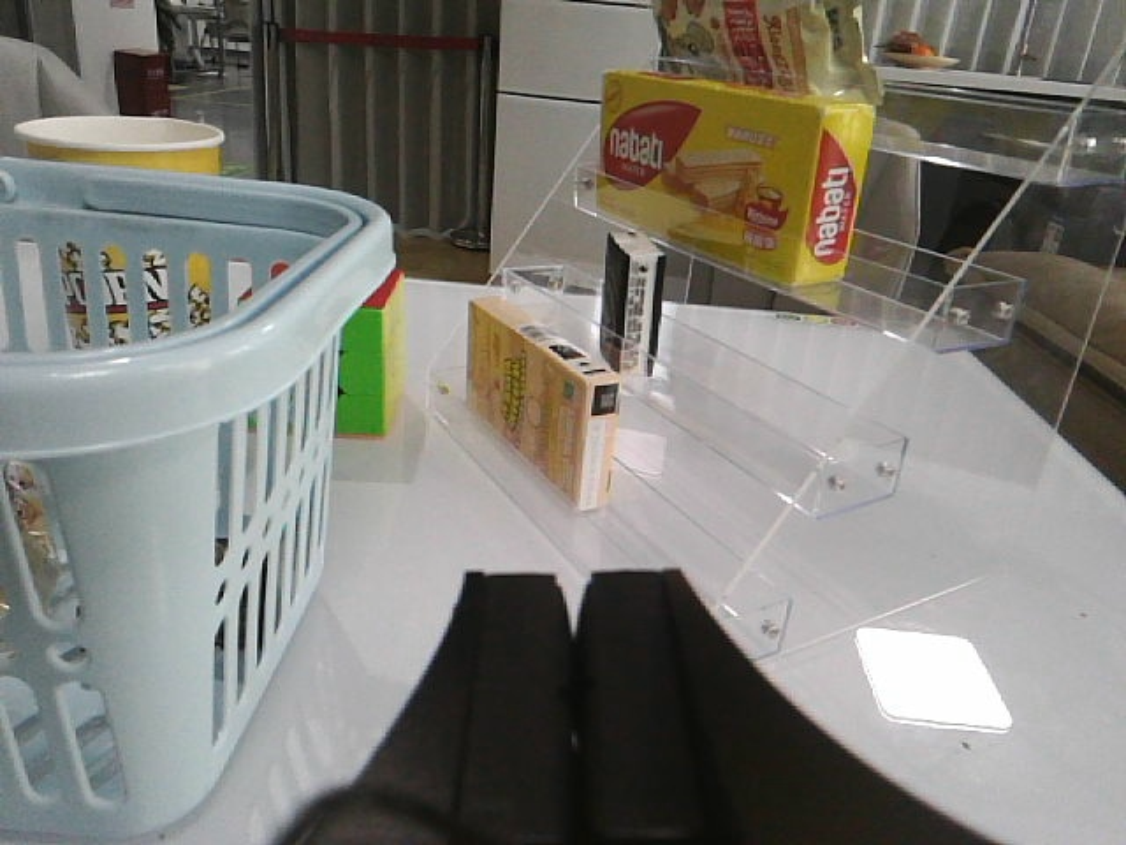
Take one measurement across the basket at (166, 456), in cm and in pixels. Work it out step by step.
Real size ~ 25.4 cm
Opposite edges: (197, 176), (197, 803)
Apparent size = 803 - 176 = 627 px
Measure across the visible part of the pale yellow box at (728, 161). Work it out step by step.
Real size ~ 9.2 cm
Opposite edges: (714, 257), (741, 85)
Apparent size = sqrt((741 - 714)**2 + (257 - 85)**2) = 174 px
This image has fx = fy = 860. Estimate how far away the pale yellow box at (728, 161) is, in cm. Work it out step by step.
Depth = focal length * real size / apparent size = 860 * 9.2 / 174 = 45.5 cm
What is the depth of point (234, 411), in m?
0.216
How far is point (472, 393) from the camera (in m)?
0.599
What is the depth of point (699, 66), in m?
0.551
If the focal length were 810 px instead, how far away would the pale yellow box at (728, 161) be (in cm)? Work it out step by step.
Depth = focal length * real size / apparent size = 810 * 9.2 / 174 = 42.8 cm
